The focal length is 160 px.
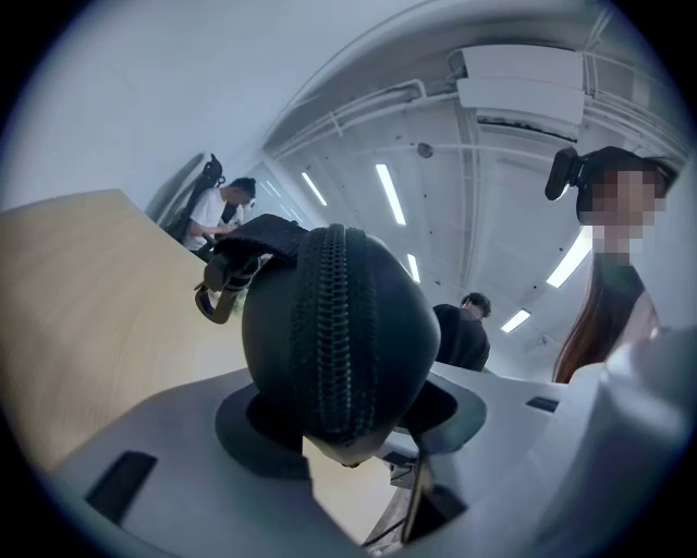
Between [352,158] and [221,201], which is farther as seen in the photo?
[352,158]

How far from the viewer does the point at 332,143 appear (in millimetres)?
3356

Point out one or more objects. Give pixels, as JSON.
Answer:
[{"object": "case", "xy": [337, 316]}]

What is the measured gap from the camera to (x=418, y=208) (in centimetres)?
325.0

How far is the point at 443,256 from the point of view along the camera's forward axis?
3750 millimetres

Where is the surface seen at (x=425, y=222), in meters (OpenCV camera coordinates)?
(1.721, -1.214, 3.418)

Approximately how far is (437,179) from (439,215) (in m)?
0.780

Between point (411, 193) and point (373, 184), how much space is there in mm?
1077

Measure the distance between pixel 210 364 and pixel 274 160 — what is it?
548.6 centimetres

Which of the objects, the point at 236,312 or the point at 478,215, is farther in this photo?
the point at 478,215

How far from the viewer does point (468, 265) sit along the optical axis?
10.152ft

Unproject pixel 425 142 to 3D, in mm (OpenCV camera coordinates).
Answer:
(1163, -2049, 1960)

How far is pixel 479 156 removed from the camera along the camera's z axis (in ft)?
4.796

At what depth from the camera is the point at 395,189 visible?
2.356 metres

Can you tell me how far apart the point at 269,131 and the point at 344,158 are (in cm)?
204.5

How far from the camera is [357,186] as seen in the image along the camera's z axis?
13.736 feet

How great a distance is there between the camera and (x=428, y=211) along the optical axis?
310.1 centimetres

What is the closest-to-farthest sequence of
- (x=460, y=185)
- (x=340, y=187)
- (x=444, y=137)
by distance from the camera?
(x=444, y=137)
(x=460, y=185)
(x=340, y=187)
